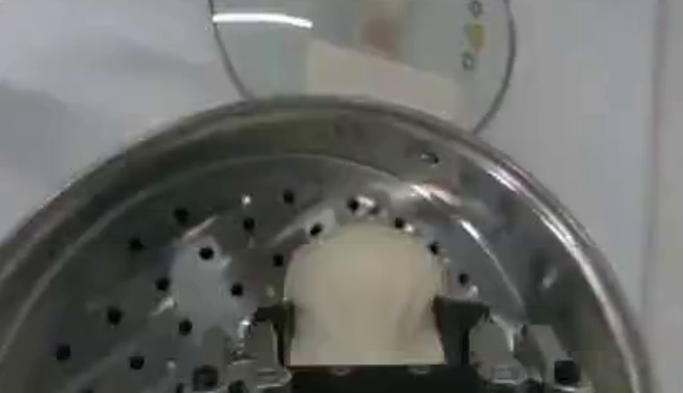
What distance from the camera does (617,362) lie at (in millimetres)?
243

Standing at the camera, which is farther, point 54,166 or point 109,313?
point 54,166

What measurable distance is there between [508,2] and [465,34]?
7.8 centimetres

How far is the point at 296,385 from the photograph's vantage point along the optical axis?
0.421 feet

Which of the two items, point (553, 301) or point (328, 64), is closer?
point (328, 64)

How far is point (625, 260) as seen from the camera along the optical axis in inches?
20.30

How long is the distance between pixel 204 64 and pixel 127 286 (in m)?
0.236

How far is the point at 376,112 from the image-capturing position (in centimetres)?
22.0

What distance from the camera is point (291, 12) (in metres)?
0.463

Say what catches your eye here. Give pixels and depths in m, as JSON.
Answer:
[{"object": "baozi", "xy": [363, 296], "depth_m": 0.195}]

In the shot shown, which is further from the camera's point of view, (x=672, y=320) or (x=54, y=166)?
(x=672, y=320)

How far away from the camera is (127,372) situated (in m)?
0.244

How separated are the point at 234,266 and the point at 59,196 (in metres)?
0.103

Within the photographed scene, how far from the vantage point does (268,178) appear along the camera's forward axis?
27.8 centimetres

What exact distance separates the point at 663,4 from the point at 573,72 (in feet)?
0.531

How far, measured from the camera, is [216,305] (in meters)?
0.260

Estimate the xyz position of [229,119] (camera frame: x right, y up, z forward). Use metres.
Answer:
(-0.041, 0.028, 0.200)

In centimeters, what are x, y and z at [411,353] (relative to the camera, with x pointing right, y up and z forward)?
(2.5, -5.5, 19.3)
